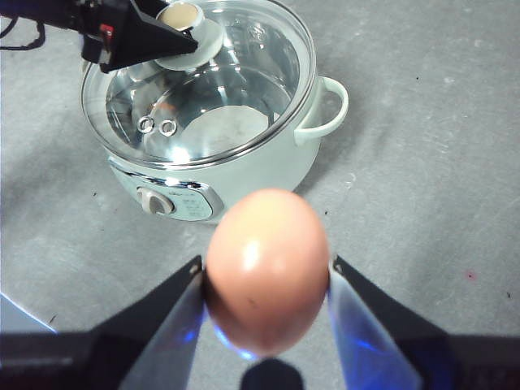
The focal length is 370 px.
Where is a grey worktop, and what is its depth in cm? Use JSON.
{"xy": [423, 162], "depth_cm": 44.4}
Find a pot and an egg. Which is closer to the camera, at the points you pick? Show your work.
Pot: at (218, 162), depth ~ 31.9 cm
Egg: at (266, 272), depth ~ 10.6 cm
Compare the depths: 10.6 < 31.9
Closer: egg
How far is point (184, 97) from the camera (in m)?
0.490
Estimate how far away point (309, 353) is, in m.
0.360
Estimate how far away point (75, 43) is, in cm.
65.0
